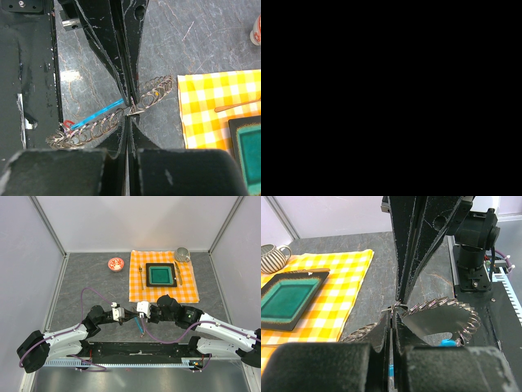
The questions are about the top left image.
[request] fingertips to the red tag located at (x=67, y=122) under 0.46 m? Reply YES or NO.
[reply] YES.
